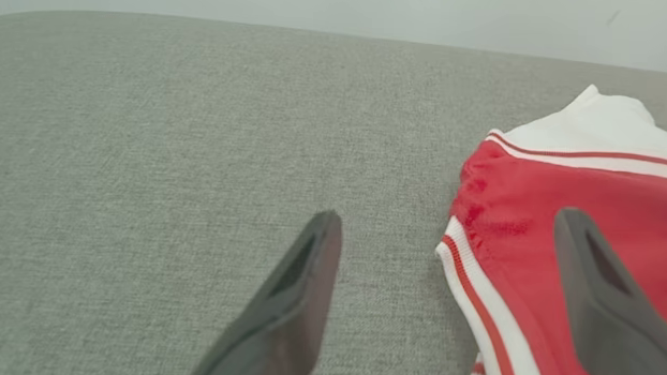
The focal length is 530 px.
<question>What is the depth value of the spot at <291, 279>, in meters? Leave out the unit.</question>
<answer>0.090</answer>
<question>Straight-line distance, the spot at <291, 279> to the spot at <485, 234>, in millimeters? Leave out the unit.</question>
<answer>146</answer>
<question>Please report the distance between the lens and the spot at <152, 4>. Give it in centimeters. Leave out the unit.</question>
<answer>62.1</answer>
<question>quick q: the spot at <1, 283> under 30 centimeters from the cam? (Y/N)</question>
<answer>Y</answer>
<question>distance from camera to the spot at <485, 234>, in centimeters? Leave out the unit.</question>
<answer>21.6</answer>
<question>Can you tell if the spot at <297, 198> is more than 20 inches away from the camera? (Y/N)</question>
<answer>N</answer>
